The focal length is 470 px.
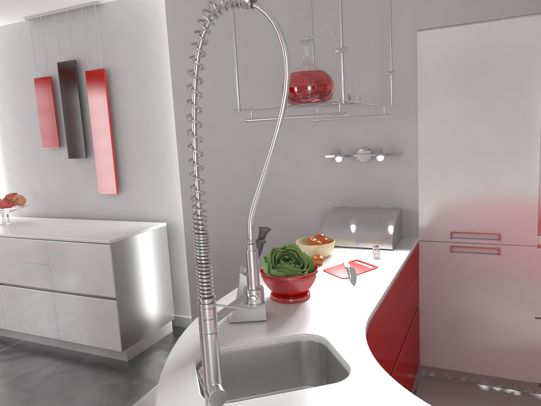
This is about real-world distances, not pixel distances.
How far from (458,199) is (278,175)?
109 centimetres

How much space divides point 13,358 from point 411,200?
3019 millimetres

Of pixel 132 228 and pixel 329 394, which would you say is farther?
pixel 132 228

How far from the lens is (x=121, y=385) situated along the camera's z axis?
297 centimetres

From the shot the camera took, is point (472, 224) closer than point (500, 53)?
No

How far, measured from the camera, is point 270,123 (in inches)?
118

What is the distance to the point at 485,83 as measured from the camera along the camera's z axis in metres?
2.45

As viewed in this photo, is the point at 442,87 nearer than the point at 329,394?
No

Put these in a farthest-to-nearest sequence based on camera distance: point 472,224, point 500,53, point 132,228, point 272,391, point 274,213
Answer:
point 132,228, point 274,213, point 472,224, point 500,53, point 272,391

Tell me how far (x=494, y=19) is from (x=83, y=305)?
3113mm

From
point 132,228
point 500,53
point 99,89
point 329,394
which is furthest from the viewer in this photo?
point 99,89

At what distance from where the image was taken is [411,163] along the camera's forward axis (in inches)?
105

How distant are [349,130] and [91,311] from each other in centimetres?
216

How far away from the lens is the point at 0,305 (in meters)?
3.72

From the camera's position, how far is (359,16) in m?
2.66

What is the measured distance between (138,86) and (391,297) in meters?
2.61

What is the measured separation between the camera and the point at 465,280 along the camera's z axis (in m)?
2.65

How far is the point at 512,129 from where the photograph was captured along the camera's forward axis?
243cm

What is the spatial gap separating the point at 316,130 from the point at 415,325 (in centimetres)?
128

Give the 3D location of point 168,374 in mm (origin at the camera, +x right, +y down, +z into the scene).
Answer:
(-285, 479, 1314)

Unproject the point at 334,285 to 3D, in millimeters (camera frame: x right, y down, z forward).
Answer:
(271, 347, 1979)

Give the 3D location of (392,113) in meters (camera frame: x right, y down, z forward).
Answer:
(0.69, -0.51, 2.67)

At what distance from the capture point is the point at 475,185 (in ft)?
8.35
